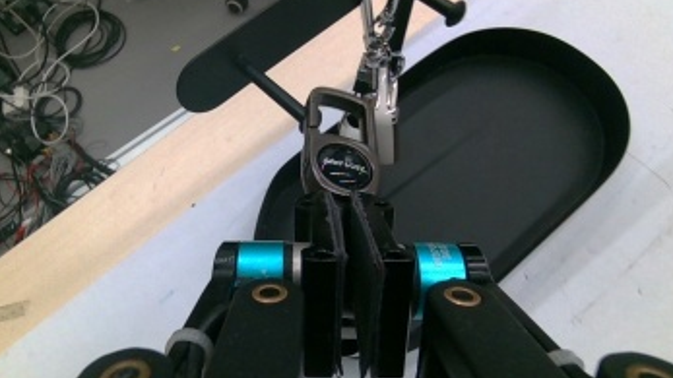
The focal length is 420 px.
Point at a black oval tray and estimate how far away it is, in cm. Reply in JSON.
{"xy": [514, 123], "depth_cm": 32.8}
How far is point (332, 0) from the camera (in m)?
0.155
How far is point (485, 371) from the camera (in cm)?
5.6
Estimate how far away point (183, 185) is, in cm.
35.8
